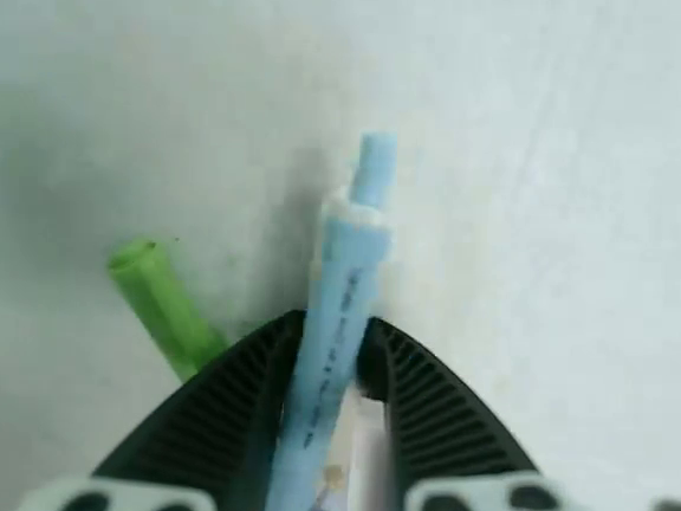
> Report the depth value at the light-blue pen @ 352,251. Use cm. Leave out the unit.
10.8
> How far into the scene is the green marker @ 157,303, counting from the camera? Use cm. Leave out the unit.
12.4
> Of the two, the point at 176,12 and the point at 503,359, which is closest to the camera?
point at 176,12
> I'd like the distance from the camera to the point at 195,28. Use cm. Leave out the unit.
10.5
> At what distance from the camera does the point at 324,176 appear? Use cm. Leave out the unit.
11.9
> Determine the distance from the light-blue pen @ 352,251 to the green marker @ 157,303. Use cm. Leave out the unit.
4.9
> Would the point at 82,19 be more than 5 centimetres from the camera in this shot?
Yes
